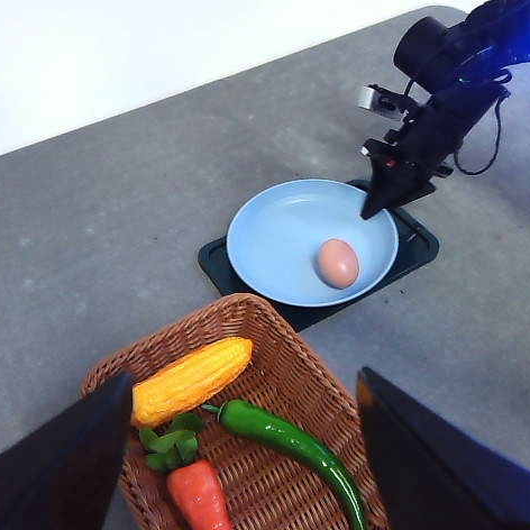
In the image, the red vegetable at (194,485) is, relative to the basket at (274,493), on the left.
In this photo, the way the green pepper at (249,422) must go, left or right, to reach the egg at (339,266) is right.
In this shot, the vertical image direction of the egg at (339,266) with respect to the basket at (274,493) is up.
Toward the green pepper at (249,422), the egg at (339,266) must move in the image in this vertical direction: down.
